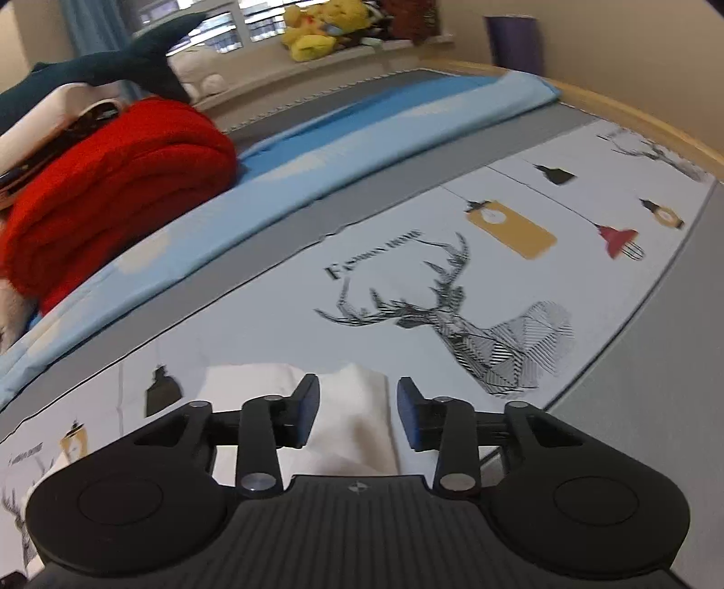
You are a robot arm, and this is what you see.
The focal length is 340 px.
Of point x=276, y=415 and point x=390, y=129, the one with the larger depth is point x=390, y=129.
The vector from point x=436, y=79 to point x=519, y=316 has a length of 962 millimetres.
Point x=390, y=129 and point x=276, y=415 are 607 millimetres apart.
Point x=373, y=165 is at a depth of 524 millimetres.
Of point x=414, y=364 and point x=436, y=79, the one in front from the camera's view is point x=414, y=364.
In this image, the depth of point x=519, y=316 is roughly 284 millimetres.
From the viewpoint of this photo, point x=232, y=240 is 475 millimetres away.
